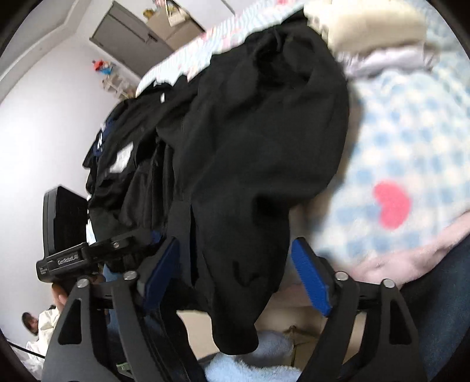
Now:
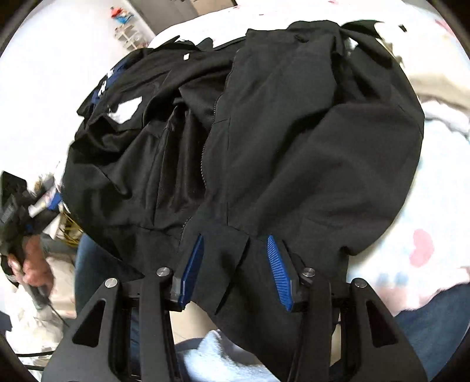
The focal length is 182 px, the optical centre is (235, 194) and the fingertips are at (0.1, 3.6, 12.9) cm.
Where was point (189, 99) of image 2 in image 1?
[165, 136]
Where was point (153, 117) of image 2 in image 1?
[142, 158]
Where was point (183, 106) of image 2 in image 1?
[162, 143]
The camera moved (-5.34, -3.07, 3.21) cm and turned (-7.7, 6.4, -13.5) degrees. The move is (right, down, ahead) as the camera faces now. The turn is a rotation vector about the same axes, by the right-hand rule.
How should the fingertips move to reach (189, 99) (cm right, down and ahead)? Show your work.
Match in image 1: (165, 136)
Lens distortion: large, but it mostly cancels out here
Corrected for the turn = (165, 136) rotated by (7.7, -6.4, 13.5) degrees = (156, 85)
Shift in x = 156 − 189 = -33 px
Pixels from centre = 156 − 235 = -79 px
Depth = (focal length × move right − pixels from centre × move ahead) / shift = (182 × (-5.34) − (-79) × 3.21) / (-33) = (-971.88 − (-253.59)) / (-33) = -718.29 / (-33) = 21.8 cm
Right of the camera ≈ -6.2 cm
Down from the camera ≈ -13.0 cm
Offset = (right, down, depth) − fingertips = (-6.2, -13.0, 21.8) − (0.1, 3.6, 12.9) = (-6.3, -16.6, 8.9) cm
Between the fingers? no
